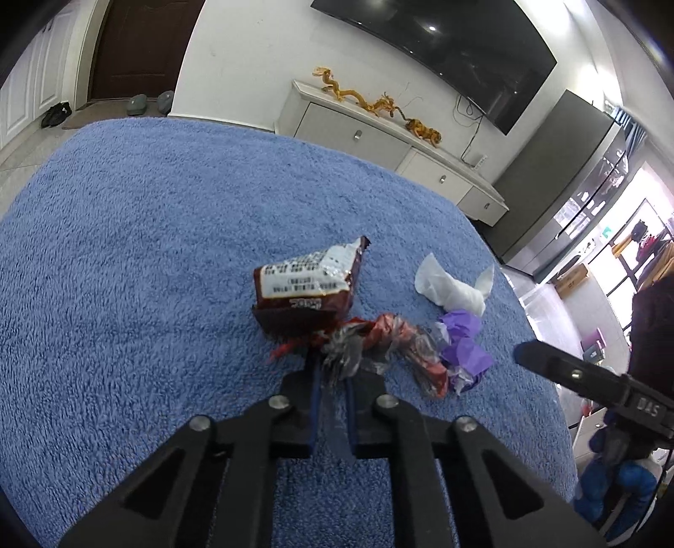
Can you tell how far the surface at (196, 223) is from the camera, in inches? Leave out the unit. 5.0
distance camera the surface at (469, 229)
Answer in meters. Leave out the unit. 0.331
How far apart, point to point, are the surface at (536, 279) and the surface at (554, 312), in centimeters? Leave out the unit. 48.4
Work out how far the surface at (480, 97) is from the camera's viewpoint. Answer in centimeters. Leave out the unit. 110.5
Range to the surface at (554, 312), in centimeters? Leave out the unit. 211.7
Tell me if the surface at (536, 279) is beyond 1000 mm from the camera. Yep
